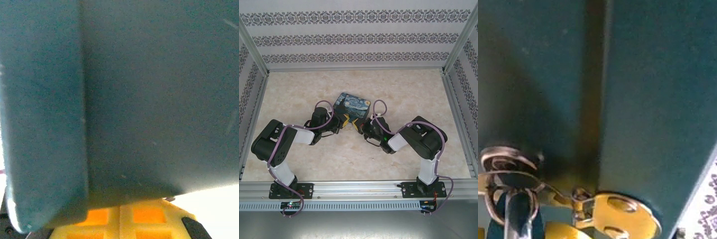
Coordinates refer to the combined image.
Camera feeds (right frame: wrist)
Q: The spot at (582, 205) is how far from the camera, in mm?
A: Somewhere near 91 mm.
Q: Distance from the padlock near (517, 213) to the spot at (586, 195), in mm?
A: Close to 15 mm.
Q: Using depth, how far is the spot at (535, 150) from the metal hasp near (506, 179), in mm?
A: Roughly 12 mm in a straight line.
